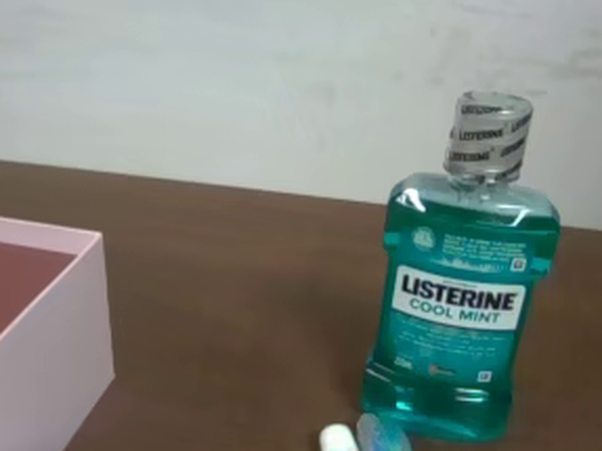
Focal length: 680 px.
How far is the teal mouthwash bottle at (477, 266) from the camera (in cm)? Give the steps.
Real size: about 7.1 cm
Endpoints: (385, 246), (538, 280)
Size in the image = sqrt((538 - 385)^2 + (280 - 246)^2) = 157 px
Depth = focal length * real size / size in the image = 680 * 7.1 / 157 = 30.8 cm
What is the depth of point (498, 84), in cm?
55.8
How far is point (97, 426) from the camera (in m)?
0.359
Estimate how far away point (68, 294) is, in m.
0.314
